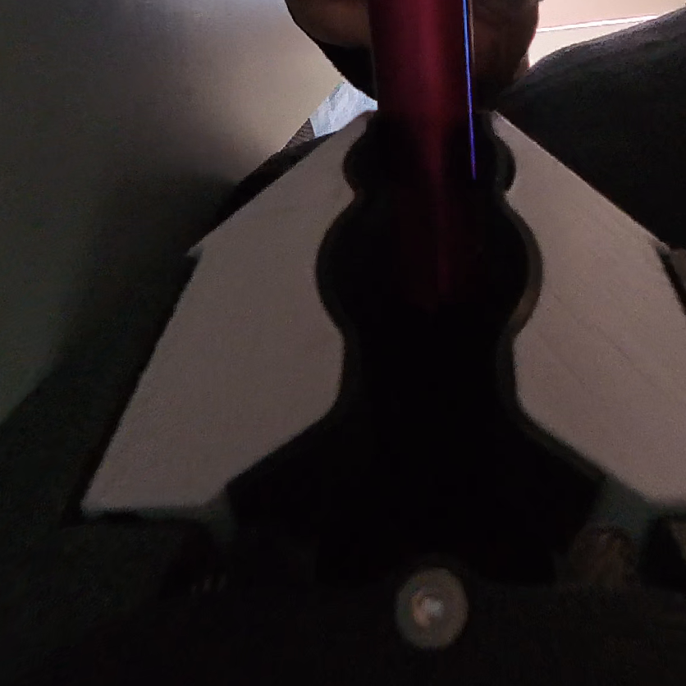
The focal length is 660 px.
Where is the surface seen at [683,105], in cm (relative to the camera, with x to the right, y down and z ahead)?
(12.2, -8.4, 20.8)

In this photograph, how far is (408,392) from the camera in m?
0.19

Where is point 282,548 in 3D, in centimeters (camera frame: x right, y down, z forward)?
(-0.4, 1.7, 6.6)

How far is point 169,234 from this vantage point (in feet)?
0.74

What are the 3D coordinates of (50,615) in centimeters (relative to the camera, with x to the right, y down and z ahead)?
(-2.3, 2.1, 6.6)

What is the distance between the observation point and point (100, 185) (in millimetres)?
189

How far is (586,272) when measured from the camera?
0.09m

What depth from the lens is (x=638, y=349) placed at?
0.255 feet

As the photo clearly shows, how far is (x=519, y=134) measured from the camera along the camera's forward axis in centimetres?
11.5

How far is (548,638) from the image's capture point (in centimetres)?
5.5

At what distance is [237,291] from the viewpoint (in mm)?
91

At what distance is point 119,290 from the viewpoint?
0.20 metres
